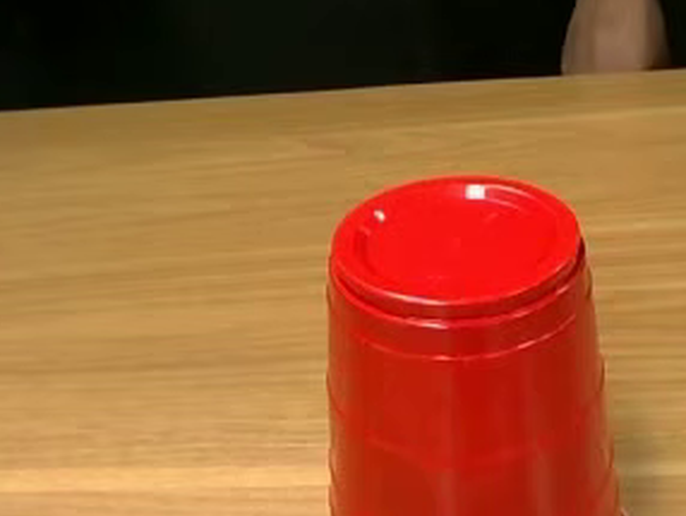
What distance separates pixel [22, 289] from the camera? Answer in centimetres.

45.4cm

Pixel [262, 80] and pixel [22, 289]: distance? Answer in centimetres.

31.6cm

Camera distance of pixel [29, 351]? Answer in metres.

0.410m

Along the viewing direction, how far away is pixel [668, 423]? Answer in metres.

0.323m

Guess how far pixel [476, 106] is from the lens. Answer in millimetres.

578mm

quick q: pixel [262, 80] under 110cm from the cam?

yes

